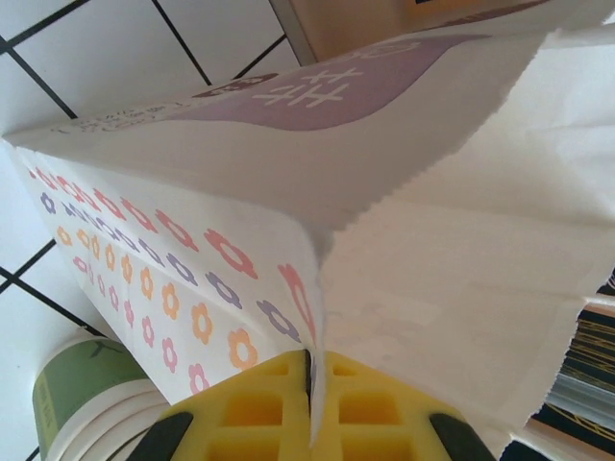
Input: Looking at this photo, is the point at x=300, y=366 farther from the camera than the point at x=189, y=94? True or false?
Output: false
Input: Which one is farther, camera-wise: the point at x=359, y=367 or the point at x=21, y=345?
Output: the point at x=21, y=345
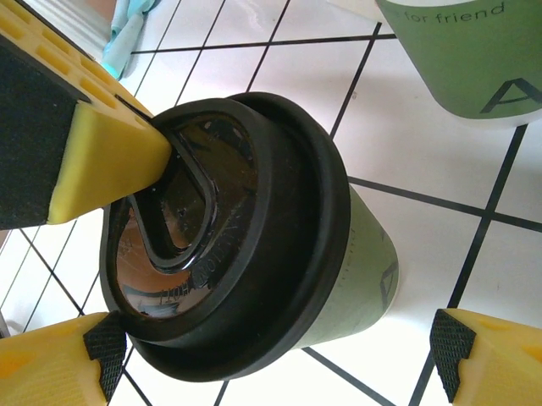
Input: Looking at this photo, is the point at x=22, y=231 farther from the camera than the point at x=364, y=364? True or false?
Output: true
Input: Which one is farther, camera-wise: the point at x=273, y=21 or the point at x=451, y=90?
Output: the point at x=273, y=21
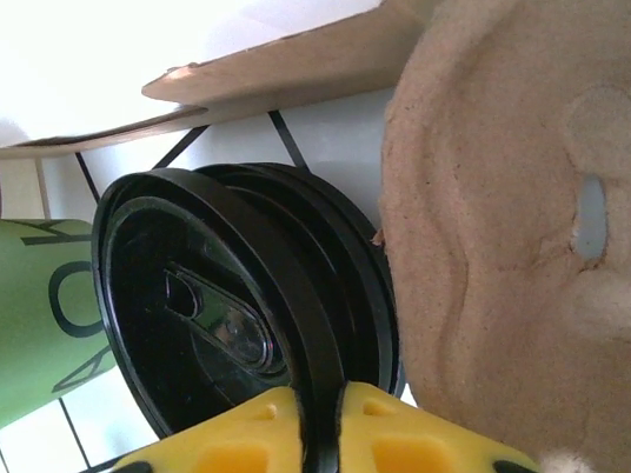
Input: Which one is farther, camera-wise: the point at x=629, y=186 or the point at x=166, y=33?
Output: the point at x=166, y=33
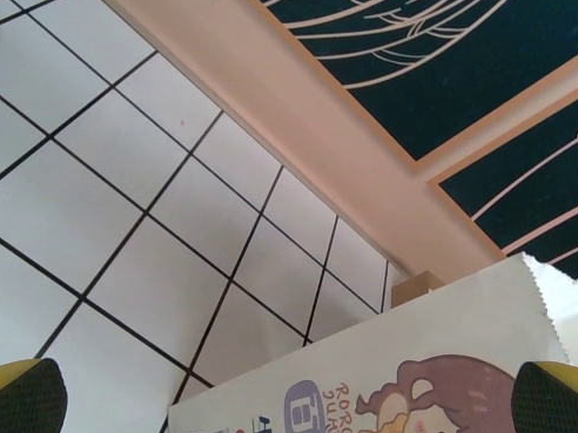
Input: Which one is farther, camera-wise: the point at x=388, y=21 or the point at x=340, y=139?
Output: the point at x=340, y=139
